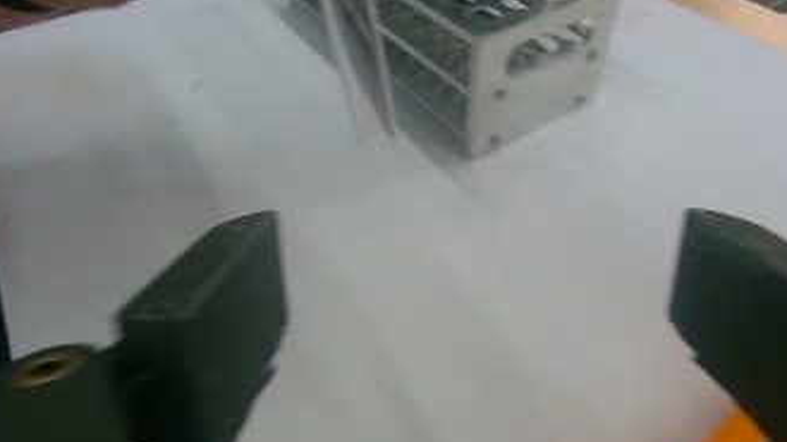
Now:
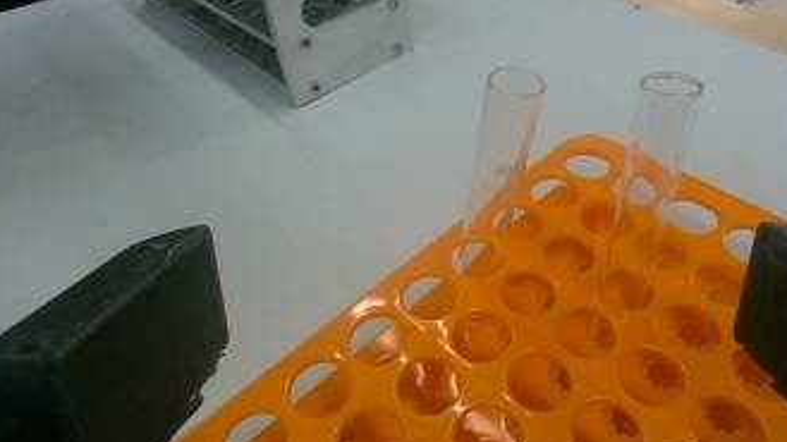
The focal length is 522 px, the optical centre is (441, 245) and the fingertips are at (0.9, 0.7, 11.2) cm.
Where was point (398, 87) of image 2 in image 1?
[581, 149]
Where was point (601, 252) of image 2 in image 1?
out of view
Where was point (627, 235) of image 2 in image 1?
out of view
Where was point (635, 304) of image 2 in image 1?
out of view
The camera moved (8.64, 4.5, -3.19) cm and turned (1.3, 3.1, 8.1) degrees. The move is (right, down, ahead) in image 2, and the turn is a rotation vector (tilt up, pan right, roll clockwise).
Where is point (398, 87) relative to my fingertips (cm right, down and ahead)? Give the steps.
Match in image 1: (581, 149)
Lens distortion: small
With the camera's turn undone = (581, 149) rotated by (-1.3, -3.1, -8.1) degrees = (537, 146)
Shift in x = 537 - 398 = 139 px
Pixels from centre = 537 - 441 = 96 px
Depth = (focal length * move right - pixels from centre * move ahead) / shift = (522 * 8.64 - 96 * (-3.19)) / 139 = (4510.08 - (-306.24)) / 139 = 4816.32 / 139 = 34.6 cm
Right of the camera = (x - centre x) * depth / focal length = (398 - 441) * 34.6 / 522 = -2.9 cm
Down from the camera = (y - centre y) * depth / focal length = (87 - 245) * 34.6 / 522 = -10.5 cm
Offset = (right, down, depth) - fingertips = (-2.9, -10.5, 34.6) - (0.9, 0.7, 11.2) = (-3.8, -11.2, 23.4) cm
Would closing now pinch that exact spot? no
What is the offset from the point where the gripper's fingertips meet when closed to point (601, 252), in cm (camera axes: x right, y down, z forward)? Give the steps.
Match in image 1: out of view, so can't triangulate
Depth by eye: about 17.9 cm
Right of the camera = (x - centre x) * depth / focal length = (601 - 441) * 17.9 / 522 = 5.5 cm
Down from the camera = (y - centre y) * depth / focal length = (252 - 245) * 17.9 / 522 = 0.2 cm
Offset = (right, down, depth) - fingertips = (5.5, 0.2, 17.9) - (0.9, 0.7, 11.2) = (4.6, -0.5, 6.7) cm
Would closing now pinch that exact spot? no
